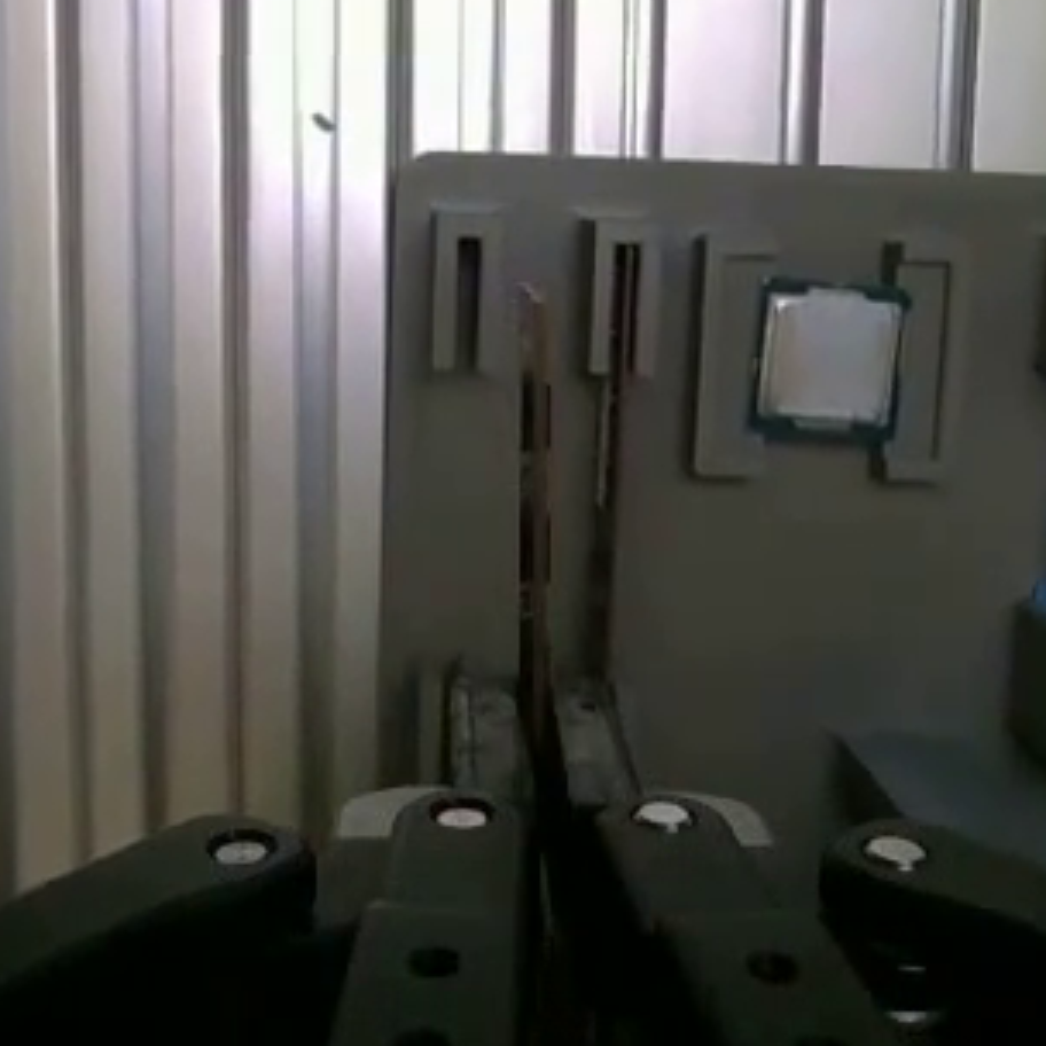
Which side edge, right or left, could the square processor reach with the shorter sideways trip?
right
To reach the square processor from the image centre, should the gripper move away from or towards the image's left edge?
away from
